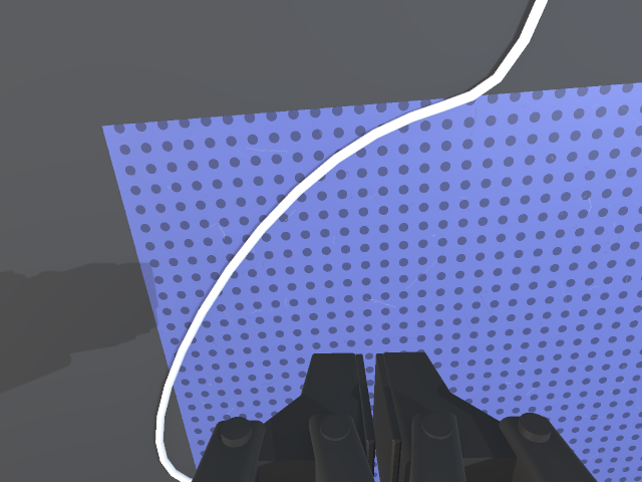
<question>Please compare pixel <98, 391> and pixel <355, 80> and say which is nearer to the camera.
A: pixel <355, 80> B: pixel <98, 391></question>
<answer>A</answer>
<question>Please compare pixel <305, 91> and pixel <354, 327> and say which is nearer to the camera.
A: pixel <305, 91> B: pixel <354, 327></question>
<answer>A</answer>
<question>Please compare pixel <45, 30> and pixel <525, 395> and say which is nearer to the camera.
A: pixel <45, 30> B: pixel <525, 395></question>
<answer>A</answer>
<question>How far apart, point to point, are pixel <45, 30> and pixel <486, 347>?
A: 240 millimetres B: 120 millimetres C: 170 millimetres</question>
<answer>A</answer>
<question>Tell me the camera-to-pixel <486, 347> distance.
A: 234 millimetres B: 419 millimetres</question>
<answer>A</answer>
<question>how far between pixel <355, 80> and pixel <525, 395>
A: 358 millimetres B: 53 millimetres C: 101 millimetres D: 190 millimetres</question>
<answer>D</answer>
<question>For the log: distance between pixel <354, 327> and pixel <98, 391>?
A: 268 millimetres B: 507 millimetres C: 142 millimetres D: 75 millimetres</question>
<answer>C</answer>
